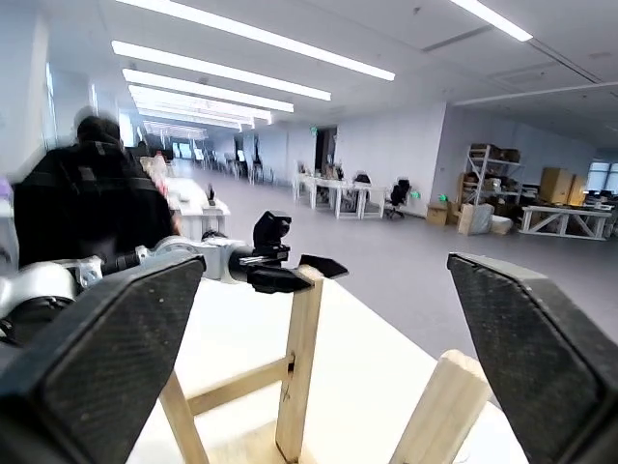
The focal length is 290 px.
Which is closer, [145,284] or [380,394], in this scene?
[145,284]

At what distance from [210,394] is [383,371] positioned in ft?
1.144

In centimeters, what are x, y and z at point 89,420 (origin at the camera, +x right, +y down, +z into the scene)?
(-4.3, 3.3, 5.6)

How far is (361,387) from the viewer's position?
51.5cm

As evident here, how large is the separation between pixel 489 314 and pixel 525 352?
0.048 feet

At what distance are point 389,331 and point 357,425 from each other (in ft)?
0.968

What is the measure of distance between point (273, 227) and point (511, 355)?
1.146ft

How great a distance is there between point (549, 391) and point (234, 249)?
0.366 m

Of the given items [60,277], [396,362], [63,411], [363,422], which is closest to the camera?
[63,411]

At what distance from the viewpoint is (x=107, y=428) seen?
0.196 feet

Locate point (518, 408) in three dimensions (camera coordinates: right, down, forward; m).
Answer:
(0.045, 0.036, 0.066)

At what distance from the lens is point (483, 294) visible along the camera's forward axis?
0.079 m

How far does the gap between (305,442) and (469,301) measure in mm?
399

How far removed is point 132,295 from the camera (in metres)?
0.065

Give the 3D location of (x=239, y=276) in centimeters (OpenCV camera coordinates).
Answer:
(-10.0, 3.8, 37.8)

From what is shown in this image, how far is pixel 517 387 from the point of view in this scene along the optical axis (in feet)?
0.217

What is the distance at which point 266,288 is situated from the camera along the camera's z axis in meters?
0.355

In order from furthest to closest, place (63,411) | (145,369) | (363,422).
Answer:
(363,422) > (145,369) > (63,411)

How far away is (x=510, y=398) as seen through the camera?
0.069 metres

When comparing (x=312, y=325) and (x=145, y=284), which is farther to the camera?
(x=312, y=325)

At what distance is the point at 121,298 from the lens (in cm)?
6.2

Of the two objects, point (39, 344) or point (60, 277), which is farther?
point (60, 277)

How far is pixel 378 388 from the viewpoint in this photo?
515mm
